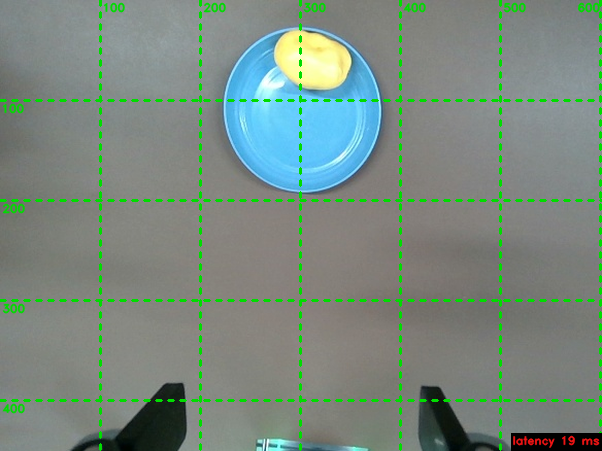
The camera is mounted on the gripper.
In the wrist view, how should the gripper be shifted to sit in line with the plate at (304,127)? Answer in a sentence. It needs 0.9 in to the left and 6.9 in up.
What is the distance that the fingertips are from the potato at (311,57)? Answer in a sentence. I'd put it at 15.9 in.
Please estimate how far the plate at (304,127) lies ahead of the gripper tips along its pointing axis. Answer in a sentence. It's 15.2 in.
